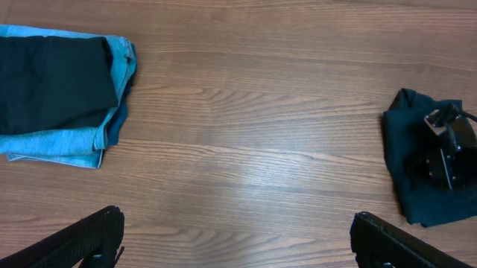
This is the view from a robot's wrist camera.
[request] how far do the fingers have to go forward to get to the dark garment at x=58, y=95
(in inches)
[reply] 12.3 in
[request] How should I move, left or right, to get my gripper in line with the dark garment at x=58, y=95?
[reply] left
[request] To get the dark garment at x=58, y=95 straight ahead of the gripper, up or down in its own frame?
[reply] down
